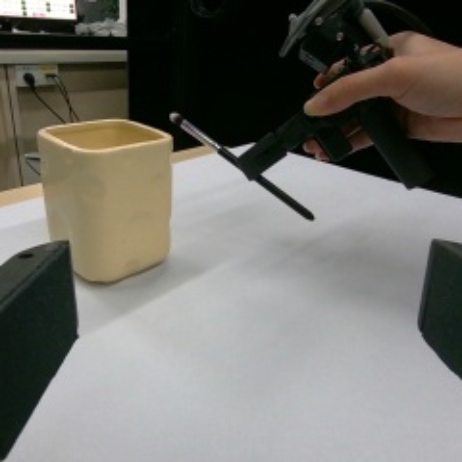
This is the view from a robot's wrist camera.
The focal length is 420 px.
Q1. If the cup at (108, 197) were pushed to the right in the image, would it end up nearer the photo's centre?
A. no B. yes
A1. B.

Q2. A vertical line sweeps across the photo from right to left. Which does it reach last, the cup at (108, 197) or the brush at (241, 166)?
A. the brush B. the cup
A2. B.

